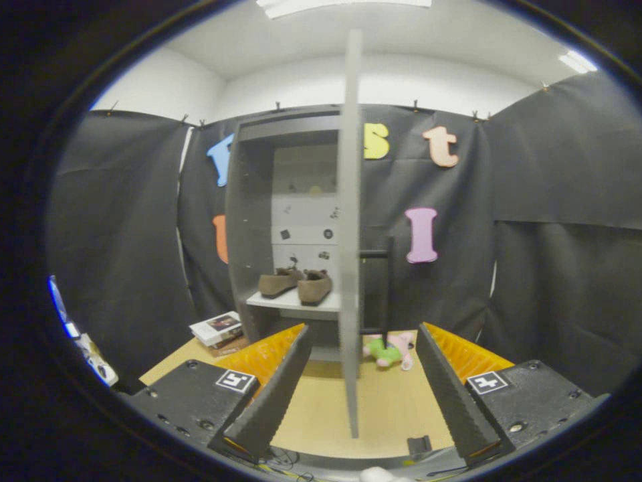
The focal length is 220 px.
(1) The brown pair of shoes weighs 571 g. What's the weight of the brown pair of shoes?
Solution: 571 g
(2) What's the depth of the table located at 390,408 in this frame in mm?
Solution: 417
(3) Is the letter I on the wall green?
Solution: No, the letter I is purple.
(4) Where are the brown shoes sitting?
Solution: On the cabinet shelf
(5) What's the spatial distance between the shoe cabinet located at 249,220 and the table located at 390,408 in mm?
Solution: 794
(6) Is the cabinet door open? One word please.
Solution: Yes
(7) I need to know which is nearer the camera, point 403,285 or the shoe cabinet located at 249,220.
Solution: shoe cabinet located at 249,220
